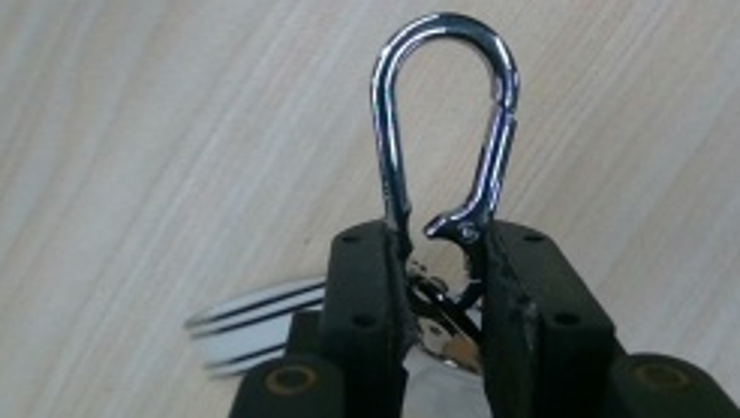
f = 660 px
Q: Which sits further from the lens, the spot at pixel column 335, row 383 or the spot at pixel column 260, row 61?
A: the spot at pixel column 260, row 61
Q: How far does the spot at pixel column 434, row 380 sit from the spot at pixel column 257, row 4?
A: 119 mm
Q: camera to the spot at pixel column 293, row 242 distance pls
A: 190 mm
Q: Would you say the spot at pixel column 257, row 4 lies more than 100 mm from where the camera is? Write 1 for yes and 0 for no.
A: 1
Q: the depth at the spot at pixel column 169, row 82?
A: 190 mm
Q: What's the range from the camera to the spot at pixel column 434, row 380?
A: 188 mm
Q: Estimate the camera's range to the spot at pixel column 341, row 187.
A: 187 mm
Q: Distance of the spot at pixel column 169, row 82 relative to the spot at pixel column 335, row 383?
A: 141 mm
